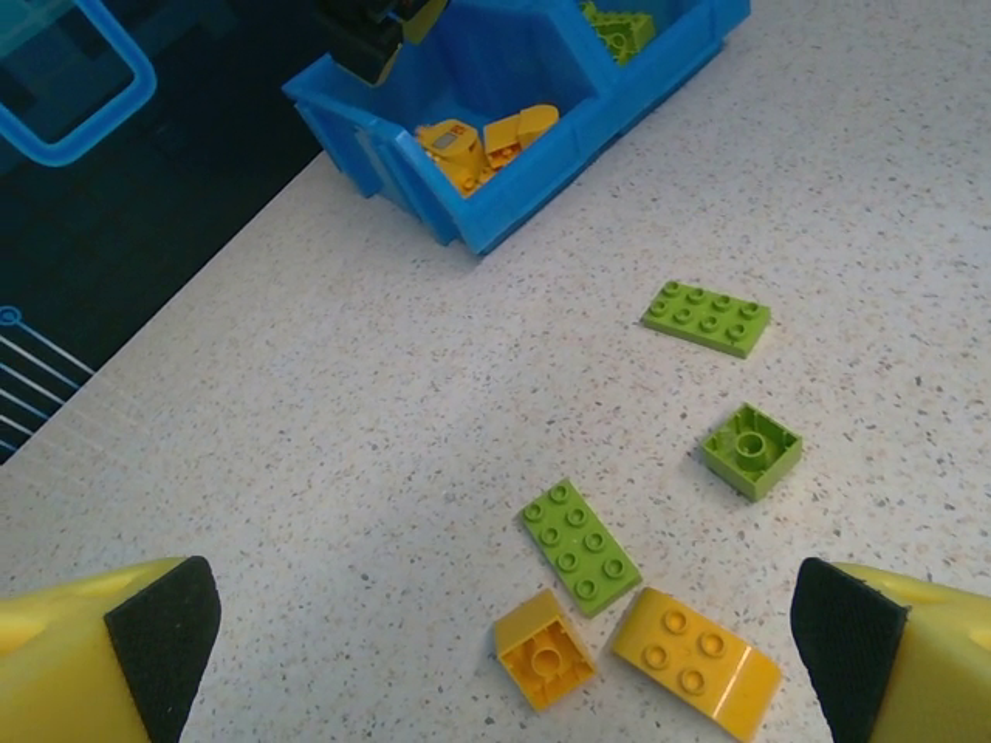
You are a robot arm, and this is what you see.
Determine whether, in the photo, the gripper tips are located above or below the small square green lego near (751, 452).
below
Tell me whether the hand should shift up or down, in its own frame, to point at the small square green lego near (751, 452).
down
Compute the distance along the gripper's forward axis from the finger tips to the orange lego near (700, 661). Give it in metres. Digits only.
0.092
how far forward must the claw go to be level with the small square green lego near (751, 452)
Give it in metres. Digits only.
0.171
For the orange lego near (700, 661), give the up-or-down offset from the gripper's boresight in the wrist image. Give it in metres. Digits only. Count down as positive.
0.137
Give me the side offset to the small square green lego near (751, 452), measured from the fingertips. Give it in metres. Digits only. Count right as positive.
0.117
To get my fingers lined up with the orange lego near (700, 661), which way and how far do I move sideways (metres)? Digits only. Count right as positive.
0.078
